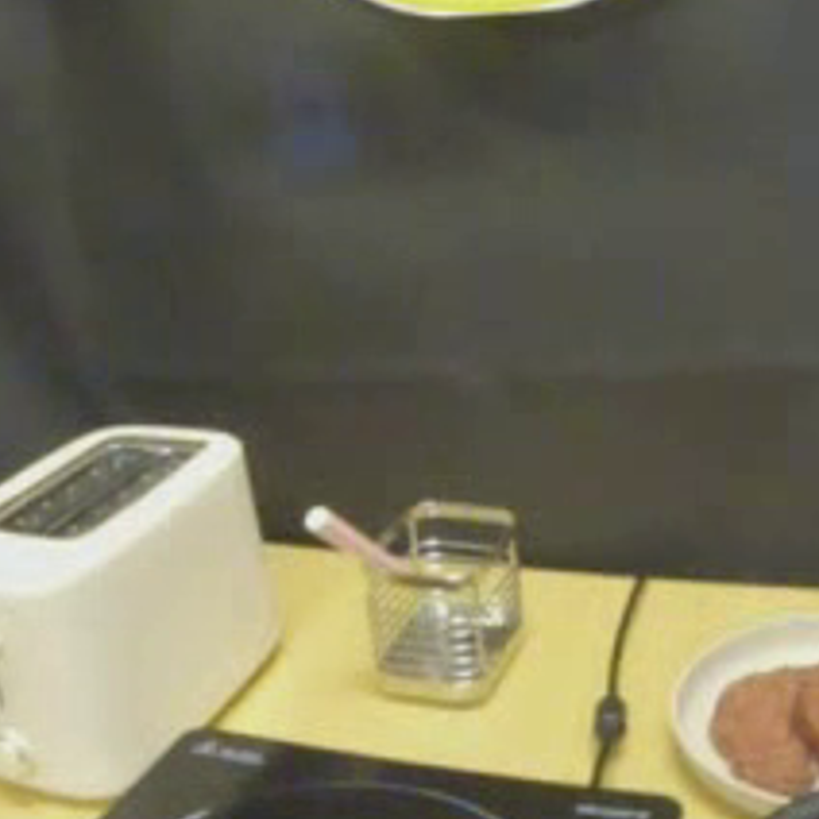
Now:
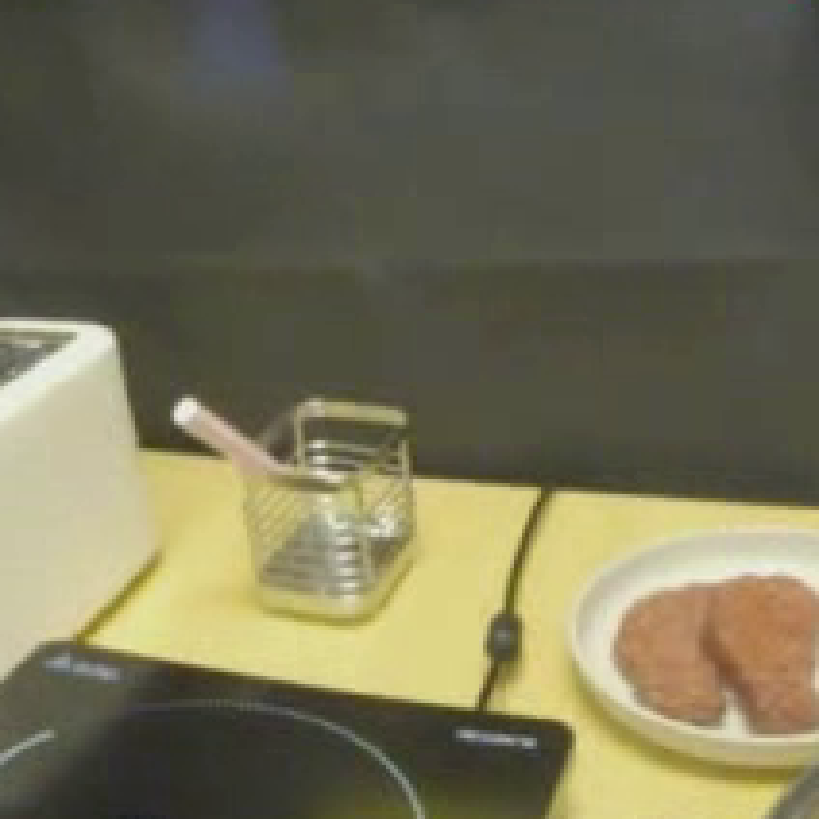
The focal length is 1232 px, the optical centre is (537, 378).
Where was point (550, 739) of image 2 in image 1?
[660, 813]
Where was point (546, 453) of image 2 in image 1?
[641, 546]
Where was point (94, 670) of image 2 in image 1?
[237, 754]
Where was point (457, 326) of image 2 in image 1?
[556, 426]
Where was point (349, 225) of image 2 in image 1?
[453, 333]
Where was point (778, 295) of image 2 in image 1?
out of view
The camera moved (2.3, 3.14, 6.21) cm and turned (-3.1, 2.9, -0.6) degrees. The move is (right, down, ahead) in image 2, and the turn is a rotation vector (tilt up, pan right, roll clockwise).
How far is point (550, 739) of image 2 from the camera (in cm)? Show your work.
Match in image 1: (660, 813)
Lens distortion: too large to triangulate
Depth ≈ 51.8 cm
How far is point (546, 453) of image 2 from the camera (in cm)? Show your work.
Match in image 1: (641, 546)
Lens distortion: too large to triangulate
Depth ≈ 87.8 cm
